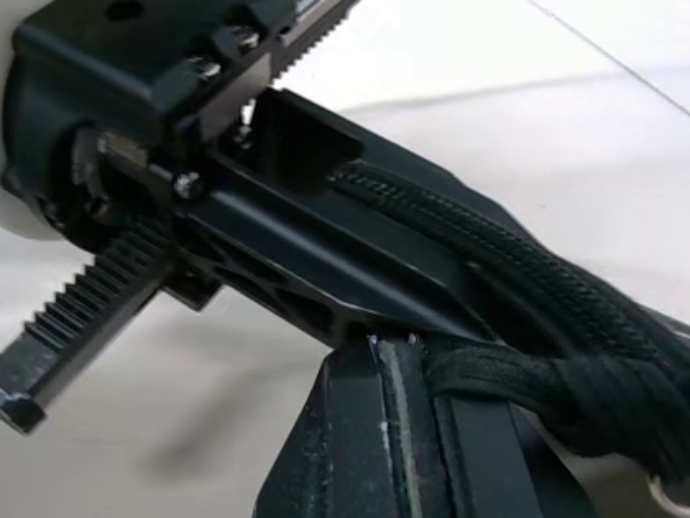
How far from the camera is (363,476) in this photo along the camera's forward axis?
0.198ft

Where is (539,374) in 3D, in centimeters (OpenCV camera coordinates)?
(2.2, 1.3, 7.4)

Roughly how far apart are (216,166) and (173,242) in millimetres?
15

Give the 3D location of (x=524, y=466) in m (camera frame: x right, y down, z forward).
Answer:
(0.018, 0.021, 0.064)

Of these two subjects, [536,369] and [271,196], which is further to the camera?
[271,196]

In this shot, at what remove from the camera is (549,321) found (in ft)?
0.28

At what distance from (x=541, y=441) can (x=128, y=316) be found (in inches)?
2.76

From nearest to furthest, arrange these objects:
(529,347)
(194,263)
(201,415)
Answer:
(529,347)
(194,263)
(201,415)

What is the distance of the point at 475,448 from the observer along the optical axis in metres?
0.06

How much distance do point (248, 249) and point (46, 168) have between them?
3.7cm

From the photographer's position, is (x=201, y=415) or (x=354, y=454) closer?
(x=354, y=454)

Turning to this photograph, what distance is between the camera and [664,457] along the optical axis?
2.79 inches

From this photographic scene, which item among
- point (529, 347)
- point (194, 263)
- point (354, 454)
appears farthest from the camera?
point (194, 263)

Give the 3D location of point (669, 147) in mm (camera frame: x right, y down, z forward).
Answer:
(138, -47, 279)

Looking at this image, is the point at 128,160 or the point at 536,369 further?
the point at 128,160

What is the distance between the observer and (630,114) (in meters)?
0.29

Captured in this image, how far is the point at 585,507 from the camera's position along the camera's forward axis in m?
0.06

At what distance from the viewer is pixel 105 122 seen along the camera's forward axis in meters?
0.10

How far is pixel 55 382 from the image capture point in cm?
10.1

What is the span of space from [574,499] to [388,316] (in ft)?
0.11

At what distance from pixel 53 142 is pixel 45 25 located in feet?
0.06

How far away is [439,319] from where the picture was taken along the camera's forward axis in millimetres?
88

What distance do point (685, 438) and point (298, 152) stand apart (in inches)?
3.18
